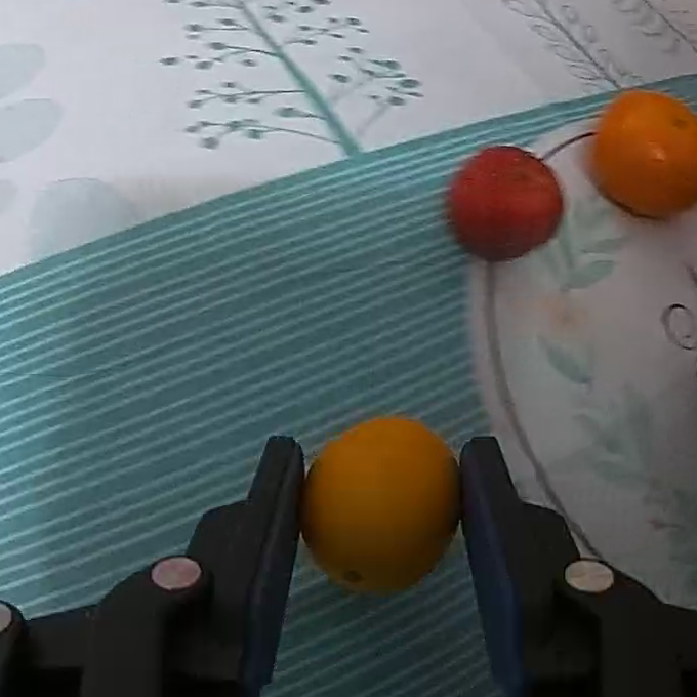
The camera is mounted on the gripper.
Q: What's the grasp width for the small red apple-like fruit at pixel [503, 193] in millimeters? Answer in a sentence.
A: The span of the small red apple-like fruit at pixel [503, 193] from edge to edge is 33 mm.
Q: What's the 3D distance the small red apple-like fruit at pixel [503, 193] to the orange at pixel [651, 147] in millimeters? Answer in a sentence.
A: A straight line from the small red apple-like fruit at pixel [503, 193] to the orange at pixel [651, 147] would be 60 mm long.
